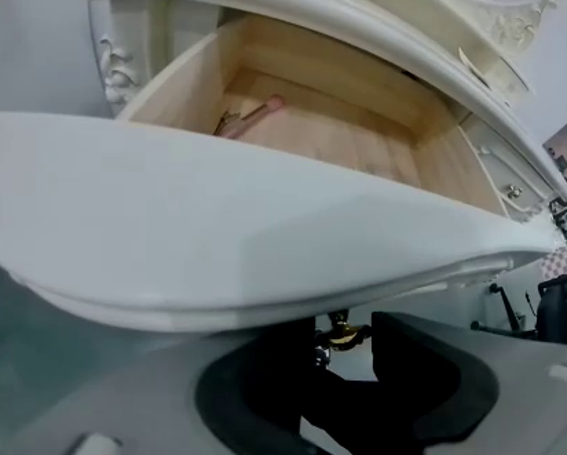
Q: how far between the spot at pixel x=518, y=90 and the spot at pixel x=516, y=138
a) 38.9 cm
b) 84.0 cm
A: a
Q: Range to the spot at pixel x=507, y=203?
a) 50.8 cm
b) 7.6 cm
c) 14.3 cm
d) 27.0 cm
A: d
Q: How far does the camera sit from the spot at pixel x=497, y=162?
a) 21.9 cm
b) 4.6 cm
c) 48.0 cm
d) 10.0 cm
A: a
Q: Say the depth of the spot at pixel x=313, y=22.
a) 4.0 cm
b) 12.4 cm
c) 8.5 cm
d) 5.8 cm
A: b
Q: distance from camera to the spot at pixel x=518, y=90?
a) 11.2 cm
b) 25.6 cm
c) 16.9 cm
d) 38.8 cm
A: b
Q: Estimate depth: the spot at pixel x=498, y=123.
a) 15.5 cm
b) 54.8 cm
c) 29.1 cm
A: a
